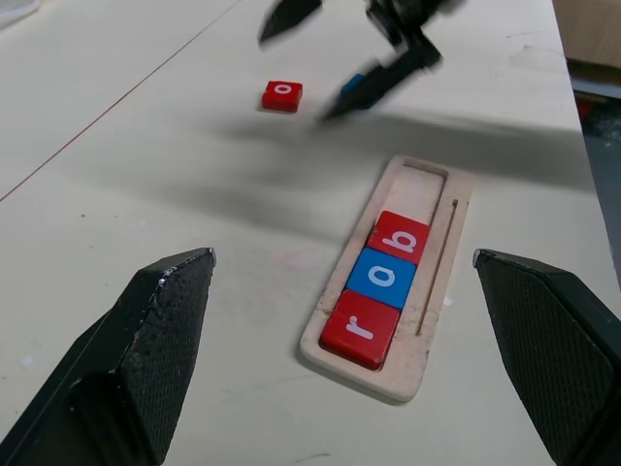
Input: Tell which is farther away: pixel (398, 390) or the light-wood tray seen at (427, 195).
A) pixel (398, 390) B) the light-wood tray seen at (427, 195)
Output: B
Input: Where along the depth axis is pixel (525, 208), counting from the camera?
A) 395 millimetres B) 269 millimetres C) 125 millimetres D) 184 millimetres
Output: B
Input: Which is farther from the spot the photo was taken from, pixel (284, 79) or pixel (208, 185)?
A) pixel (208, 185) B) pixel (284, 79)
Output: B
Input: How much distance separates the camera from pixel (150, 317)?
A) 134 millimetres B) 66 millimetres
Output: B
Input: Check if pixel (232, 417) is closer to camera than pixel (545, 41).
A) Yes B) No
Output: A
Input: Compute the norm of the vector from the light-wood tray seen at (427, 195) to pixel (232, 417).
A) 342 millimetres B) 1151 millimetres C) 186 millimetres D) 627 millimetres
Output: C
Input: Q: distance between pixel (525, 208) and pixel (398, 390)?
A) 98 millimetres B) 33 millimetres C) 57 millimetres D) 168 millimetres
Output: D
